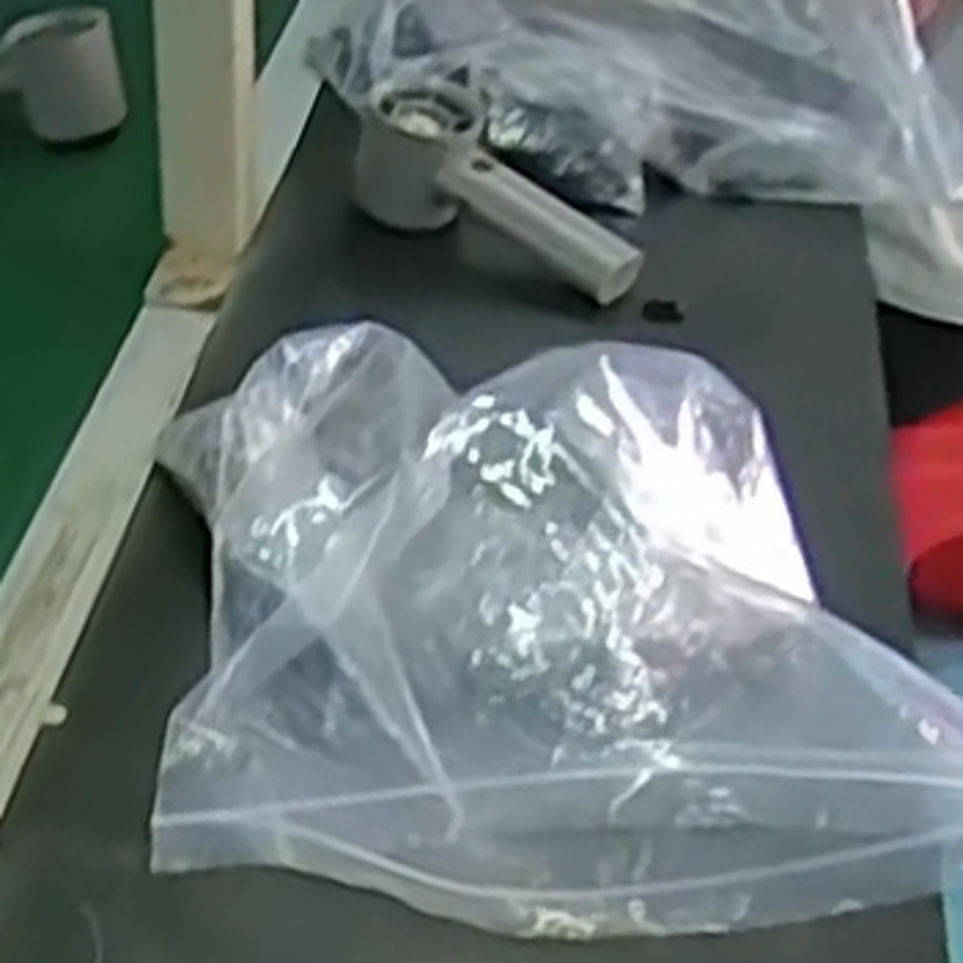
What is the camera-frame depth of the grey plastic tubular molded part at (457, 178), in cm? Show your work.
Opposite edges: (355, 152), (644, 257)
Actual size parallel to the image plane: about 15.3 cm
Size in the image = sqrt((644 - 355)^2 + (257 - 152)^2) = 307 px
Focal length: about 1740 px
Distance from the camera = focal length * actual size / size in the image = 1740 * 15.3 / 307 = 86.7 cm
